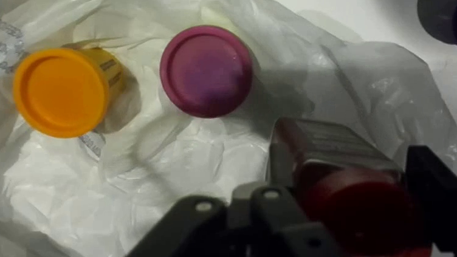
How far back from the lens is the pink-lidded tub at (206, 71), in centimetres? The camera is 24.5 cm from the pink-lidded tub at (206, 71).
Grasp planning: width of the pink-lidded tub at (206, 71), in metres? About 0.050 m, judging by the image.
